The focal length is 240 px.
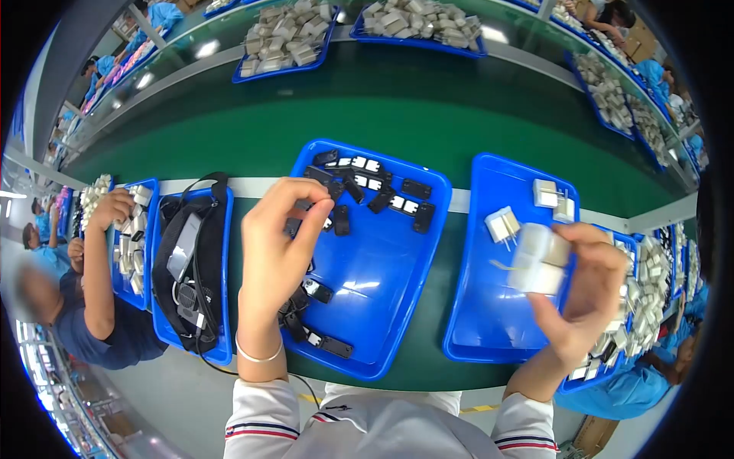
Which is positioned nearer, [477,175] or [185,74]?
[477,175]

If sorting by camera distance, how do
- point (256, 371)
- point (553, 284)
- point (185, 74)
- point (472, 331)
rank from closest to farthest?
1. point (553, 284)
2. point (256, 371)
3. point (472, 331)
4. point (185, 74)

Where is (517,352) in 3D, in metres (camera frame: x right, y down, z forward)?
(0.257, 0.203, 0.268)

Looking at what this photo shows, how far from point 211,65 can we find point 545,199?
1147mm

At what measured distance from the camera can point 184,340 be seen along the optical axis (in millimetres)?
330

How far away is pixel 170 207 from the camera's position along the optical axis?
0.384 meters

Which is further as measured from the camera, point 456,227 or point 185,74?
point 185,74

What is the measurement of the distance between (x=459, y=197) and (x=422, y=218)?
0.075 metres

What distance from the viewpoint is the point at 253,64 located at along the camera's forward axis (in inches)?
16.93

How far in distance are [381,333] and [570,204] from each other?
411mm

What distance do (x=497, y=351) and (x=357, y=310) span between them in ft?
0.782

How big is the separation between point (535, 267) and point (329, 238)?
11.34 inches

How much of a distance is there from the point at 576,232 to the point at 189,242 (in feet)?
1.687

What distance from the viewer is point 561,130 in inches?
34.01

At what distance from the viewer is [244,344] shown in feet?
0.730

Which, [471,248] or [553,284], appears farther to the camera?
[471,248]

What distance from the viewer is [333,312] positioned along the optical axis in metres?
0.339

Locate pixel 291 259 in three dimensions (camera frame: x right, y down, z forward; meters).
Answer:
(-0.051, 0.027, 0.179)

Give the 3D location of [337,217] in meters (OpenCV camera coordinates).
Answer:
(-0.030, -0.012, 0.362)

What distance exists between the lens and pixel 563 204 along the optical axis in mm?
302

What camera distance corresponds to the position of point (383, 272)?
0.346 meters

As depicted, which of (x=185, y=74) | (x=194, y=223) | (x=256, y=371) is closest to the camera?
(x=256, y=371)

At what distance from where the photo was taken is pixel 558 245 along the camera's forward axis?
119 mm
